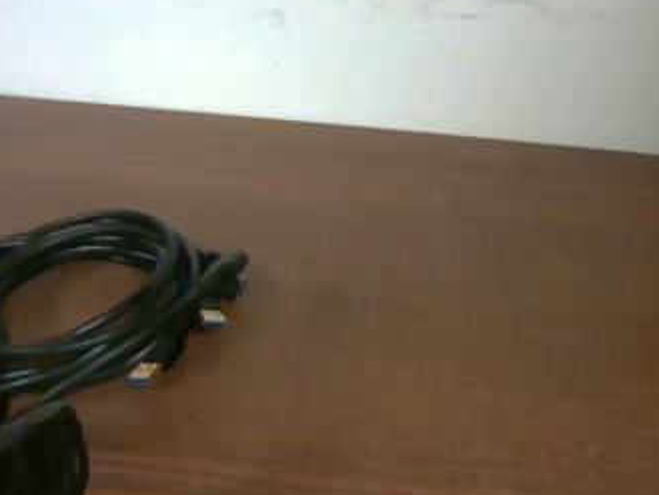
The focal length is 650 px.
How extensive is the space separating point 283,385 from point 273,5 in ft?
1.203

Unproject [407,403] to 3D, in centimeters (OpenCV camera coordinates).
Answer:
(4.0, 7.8, 33.0)

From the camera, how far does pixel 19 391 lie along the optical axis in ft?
1.044

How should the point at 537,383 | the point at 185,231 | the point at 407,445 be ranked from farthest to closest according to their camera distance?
the point at 185,231
the point at 537,383
the point at 407,445

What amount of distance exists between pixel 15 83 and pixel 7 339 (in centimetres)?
36.8

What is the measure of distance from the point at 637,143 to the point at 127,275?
48.4 centimetres

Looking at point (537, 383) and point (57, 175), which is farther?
point (57, 175)

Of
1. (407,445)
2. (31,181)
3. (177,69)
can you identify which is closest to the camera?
(407,445)

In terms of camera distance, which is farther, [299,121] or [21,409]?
[299,121]

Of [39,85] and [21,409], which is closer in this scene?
[21,409]

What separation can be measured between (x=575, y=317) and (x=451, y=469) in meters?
0.147

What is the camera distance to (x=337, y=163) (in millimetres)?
555

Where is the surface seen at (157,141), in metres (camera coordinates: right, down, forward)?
(-0.144, -0.091, 0.570)

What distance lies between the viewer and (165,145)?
0.567m

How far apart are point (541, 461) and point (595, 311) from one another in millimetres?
132

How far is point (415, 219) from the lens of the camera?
0.482 m

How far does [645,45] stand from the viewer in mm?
555

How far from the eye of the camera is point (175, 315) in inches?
13.33

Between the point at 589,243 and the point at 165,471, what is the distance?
32.6 cm

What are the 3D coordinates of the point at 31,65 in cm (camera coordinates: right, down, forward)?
(-27.1, -16.8, 62.1)

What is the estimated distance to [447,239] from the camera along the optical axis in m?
0.460

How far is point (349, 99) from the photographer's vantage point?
61.2 centimetres

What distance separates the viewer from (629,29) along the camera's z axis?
549 millimetres
